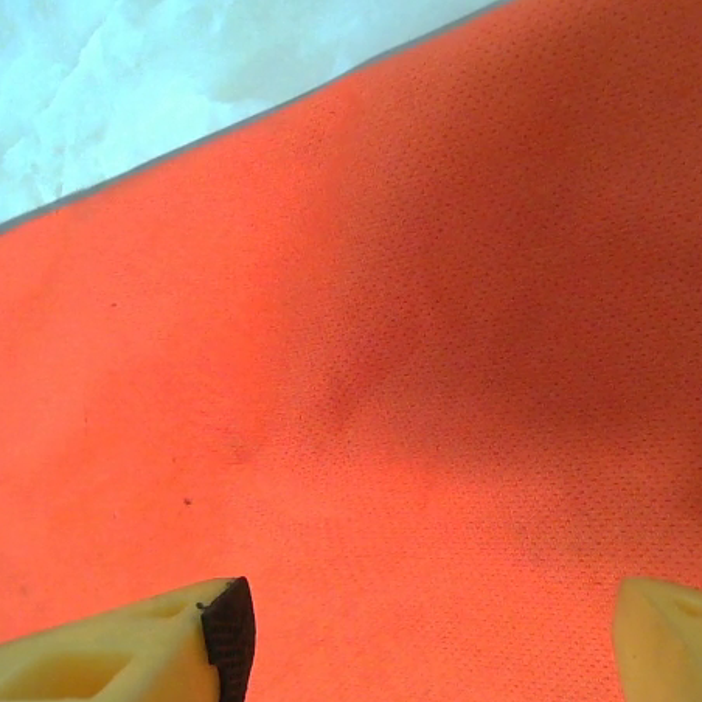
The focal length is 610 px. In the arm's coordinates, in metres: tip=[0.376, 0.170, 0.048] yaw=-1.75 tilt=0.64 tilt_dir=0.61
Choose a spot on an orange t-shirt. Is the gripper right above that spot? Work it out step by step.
Orange t-shirt: pixel (522, 309)
Where the gripper would land: (515, 545)
Offset right in the image ≈ 0.002 m
Offset up in the image ≈ 0.048 m
Image right, in the arm's axes = (cos(yaw), sin(yaw)) = (cos(-1.75), sin(-1.75)) = (-0.178, -0.984)
Image up, in the arm's axes = (-sin(yaw), cos(yaw)) = (0.984, -0.178)
Move = offset right · image right + offset up · image up = 0.002 · (-0.178, -0.984) + 0.048 · (0.984, -0.178) = (0.047, -0.011) m
Target = tip + move = (0.376, 0.170) + (0.047, -0.011) = (0.423, 0.159) m
Distance to move = √(0.047² + (-0.011)²) = 0.048 m
Lined up (within 0.02 m)? 0.048 ≥ 0.02, so no
